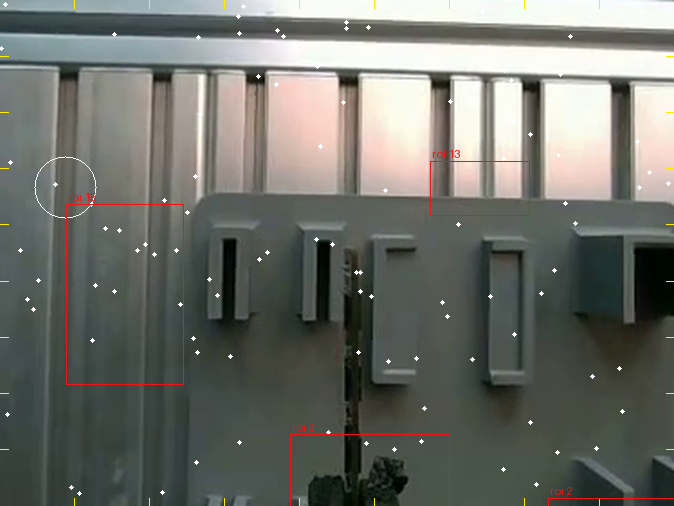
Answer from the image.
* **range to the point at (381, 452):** 300 mm
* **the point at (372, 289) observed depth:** 292 mm
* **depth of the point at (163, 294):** 298 mm
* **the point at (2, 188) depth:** 292 mm
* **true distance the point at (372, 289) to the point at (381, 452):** 68 mm
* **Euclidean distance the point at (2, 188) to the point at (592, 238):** 244 mm
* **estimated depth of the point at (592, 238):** 293 mm
